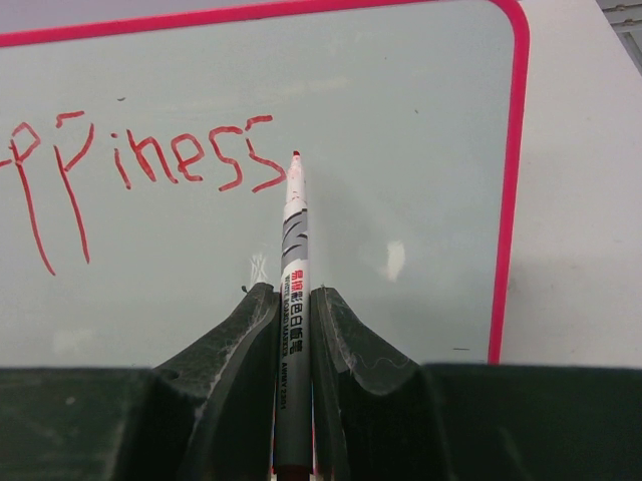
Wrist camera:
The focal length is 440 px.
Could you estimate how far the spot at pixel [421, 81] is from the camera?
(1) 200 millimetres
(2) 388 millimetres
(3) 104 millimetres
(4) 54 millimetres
1

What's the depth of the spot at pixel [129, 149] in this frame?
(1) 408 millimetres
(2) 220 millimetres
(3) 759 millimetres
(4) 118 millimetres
2

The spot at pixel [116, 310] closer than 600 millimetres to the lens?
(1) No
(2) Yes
2

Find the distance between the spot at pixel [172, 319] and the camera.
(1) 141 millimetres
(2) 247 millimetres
2

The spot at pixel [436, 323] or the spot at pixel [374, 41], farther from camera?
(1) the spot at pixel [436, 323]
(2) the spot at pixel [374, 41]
1

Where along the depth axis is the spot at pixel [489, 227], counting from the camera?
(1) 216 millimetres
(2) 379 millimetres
1

